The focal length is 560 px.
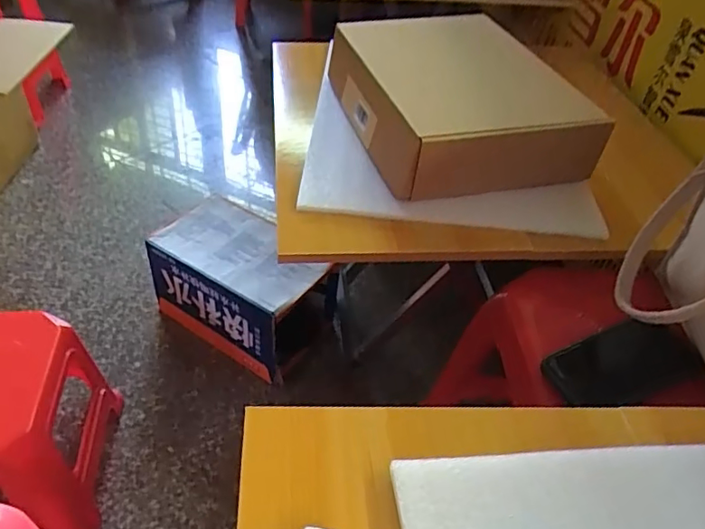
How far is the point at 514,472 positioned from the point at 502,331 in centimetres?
34.1

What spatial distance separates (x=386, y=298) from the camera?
1.341 meters

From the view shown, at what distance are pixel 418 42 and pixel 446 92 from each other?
204 millimetres

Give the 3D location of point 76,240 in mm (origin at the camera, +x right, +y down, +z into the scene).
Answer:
(-716, -63, 1392)

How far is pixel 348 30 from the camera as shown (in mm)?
948

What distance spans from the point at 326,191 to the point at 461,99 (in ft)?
2.152

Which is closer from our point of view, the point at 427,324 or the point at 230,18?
the point at 427,324

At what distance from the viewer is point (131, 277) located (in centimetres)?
127.4

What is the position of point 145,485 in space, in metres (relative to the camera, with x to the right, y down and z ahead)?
(-0.354, 0.378, 0.915)

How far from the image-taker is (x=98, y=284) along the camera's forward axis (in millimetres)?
1262

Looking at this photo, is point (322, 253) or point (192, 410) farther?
point (192, 410)

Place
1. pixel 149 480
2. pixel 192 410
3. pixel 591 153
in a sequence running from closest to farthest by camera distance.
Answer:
pixel 591 153
pixel 149 480
pixel 192 410

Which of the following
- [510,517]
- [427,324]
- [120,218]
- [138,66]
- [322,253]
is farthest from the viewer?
[138,66]

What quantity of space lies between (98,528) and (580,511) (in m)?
0.787

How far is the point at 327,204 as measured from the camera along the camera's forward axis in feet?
2.260

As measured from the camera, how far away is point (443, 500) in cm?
37.1

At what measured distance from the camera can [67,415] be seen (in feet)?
3.275

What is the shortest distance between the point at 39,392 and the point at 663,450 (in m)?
0.755

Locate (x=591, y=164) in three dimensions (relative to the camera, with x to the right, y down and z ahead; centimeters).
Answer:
(30.9, -12.9, 75.4)

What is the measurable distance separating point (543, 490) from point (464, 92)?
987 millimetres

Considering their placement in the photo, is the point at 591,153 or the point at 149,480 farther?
the point at 149,480

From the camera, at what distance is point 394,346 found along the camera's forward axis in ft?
4.064

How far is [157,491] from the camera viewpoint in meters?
0.910
